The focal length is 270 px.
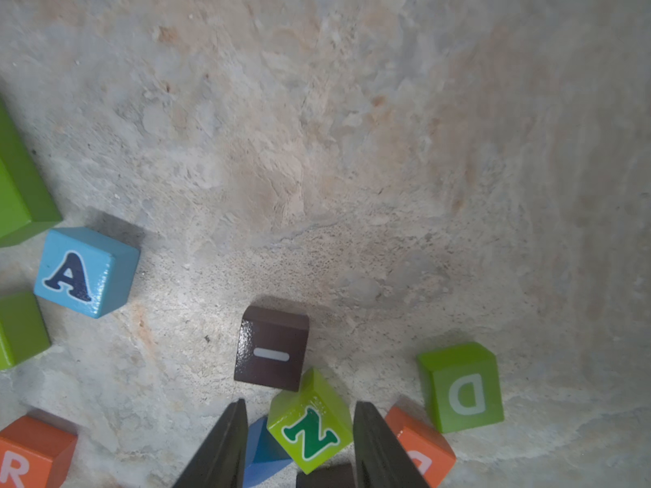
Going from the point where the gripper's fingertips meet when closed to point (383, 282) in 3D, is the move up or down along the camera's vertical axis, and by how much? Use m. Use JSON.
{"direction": "up", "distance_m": 0.037}

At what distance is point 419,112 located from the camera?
0.418ft

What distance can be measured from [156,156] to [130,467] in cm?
15.4

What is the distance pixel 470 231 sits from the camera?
134 millimetres

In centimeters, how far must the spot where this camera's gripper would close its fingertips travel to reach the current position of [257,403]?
5.5

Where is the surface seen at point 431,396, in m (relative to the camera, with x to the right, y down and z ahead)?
(0.048, 0.065, 0.127)

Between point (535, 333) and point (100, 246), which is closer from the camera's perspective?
point (100, 246)

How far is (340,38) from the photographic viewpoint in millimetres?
122

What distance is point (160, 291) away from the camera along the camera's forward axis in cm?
12.7

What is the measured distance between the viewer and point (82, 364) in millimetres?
128

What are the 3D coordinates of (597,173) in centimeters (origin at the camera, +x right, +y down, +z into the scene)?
(12.0, -2.9, 13.5)

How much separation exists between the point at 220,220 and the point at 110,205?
53mm

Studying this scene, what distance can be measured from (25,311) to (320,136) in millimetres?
160

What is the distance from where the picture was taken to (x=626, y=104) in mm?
133

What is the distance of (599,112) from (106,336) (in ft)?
0.812

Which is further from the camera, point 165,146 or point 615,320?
point 615,320

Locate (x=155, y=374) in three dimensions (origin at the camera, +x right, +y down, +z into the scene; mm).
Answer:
(-87, 62, 130)

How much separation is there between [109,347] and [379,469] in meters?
0.137

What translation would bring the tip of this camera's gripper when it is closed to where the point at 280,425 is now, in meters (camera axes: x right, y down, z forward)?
(-0.012, 0.021, 0.025)

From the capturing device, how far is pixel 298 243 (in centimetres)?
12.9

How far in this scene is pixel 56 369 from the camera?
0.127 meters

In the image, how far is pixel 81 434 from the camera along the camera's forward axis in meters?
0.131

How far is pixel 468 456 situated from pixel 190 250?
173 mm

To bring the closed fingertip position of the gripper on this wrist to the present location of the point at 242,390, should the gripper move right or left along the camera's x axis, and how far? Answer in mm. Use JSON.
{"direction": "left", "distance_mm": 35}

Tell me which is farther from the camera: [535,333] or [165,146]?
[535,333]
